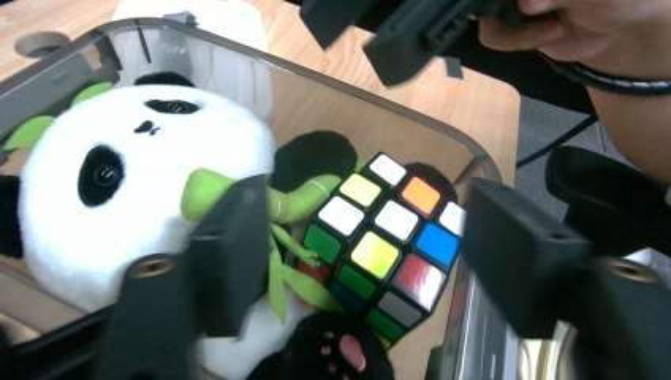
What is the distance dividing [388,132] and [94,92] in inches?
6.47

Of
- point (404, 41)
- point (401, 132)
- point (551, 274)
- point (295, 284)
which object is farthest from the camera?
point (401, 132)

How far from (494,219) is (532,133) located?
1.497m

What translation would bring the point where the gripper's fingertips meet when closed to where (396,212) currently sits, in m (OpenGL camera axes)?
(0.014, -0.003, -0.026)

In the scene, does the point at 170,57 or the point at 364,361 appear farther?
the point at 170,57

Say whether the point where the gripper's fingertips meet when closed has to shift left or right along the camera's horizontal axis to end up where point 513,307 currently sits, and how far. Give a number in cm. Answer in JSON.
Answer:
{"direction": "right", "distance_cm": 3.0}

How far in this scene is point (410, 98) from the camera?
40.3 centimetres

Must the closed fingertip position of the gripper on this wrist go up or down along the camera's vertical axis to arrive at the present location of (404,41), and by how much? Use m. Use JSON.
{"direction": "up", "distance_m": 0.058}

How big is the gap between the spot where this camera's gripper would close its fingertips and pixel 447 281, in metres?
0.044

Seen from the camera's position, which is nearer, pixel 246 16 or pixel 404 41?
pixel 404 41

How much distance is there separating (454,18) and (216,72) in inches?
5.97

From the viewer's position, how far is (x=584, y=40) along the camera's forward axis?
19.2 cm

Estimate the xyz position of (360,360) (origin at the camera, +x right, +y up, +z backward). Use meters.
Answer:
(0.010, -0.066, -0.131)

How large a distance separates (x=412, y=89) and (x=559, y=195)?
202mm

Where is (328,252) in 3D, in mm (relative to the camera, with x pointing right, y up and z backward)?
(-2, -24, -131)

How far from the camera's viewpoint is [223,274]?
2.80 inches

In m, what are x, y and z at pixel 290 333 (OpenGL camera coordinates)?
(-0.018, -0.059, -0.140)

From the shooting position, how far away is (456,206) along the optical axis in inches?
5.78

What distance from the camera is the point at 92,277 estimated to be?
0.454ft

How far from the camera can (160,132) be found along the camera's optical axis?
0.156m

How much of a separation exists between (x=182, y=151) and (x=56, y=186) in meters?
0.055

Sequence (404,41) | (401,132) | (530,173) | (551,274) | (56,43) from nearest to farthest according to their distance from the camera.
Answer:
(551,274) → (404,41) → (401,132) → (56,43) → (530,173)

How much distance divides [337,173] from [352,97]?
0.049 m

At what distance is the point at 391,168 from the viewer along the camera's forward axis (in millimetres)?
153

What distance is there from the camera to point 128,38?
0.202 m

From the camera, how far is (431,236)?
0.134m
